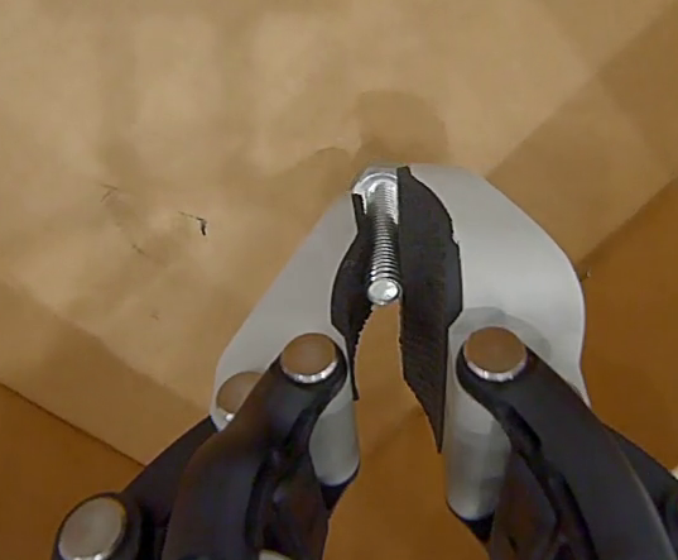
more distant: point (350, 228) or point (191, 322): point (191, 322)
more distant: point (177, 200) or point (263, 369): point (177, 200)
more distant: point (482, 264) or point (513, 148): point (513, 148)
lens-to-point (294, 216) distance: 16 centimetres
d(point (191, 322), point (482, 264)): 10 centimetres
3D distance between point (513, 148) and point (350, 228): 6 centimetres
